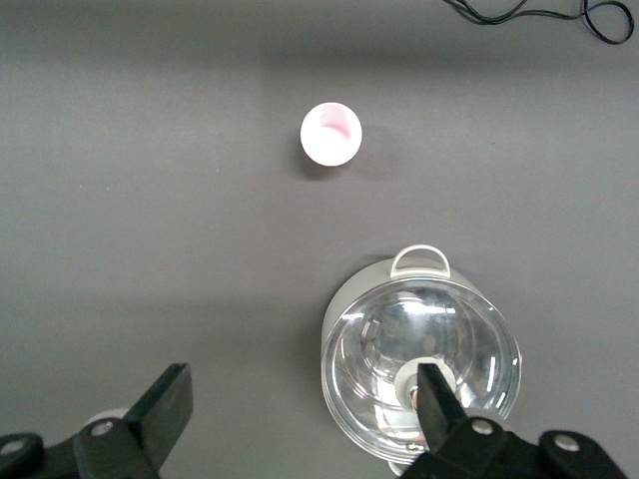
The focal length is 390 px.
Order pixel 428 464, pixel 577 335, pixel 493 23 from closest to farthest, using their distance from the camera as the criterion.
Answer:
1. pixel 428 464
2. pixel 493 23
3. pixel 577 335

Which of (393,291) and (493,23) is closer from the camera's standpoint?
(393,291)

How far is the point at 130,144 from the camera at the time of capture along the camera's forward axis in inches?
22.59

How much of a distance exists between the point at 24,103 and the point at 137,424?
0.66 meters

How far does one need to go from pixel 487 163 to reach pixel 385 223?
17.0 cm

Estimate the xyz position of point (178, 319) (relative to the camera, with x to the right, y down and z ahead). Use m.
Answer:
(-0.229, 0.125, 0.610)

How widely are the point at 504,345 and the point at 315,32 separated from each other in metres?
0.49

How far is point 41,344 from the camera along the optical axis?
62.4 cm

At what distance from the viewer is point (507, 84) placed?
21.38 inches

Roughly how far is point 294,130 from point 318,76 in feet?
0.27

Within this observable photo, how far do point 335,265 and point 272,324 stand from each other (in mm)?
137

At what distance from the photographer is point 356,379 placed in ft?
1.69

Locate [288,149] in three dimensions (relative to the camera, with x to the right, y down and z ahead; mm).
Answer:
(-51, -135, 566)

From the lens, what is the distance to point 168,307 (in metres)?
0.61

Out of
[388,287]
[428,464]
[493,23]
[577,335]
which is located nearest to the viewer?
[428,464]

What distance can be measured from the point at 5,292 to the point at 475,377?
28.75 inches

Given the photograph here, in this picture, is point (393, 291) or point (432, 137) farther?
point (432, 137)

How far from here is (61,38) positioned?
0.56m

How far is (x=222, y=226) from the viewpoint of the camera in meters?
0.59

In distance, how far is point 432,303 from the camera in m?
0.55

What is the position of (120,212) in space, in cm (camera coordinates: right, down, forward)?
(-31.0, -4.4, 58.9)

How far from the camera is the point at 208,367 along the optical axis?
0.62 meters
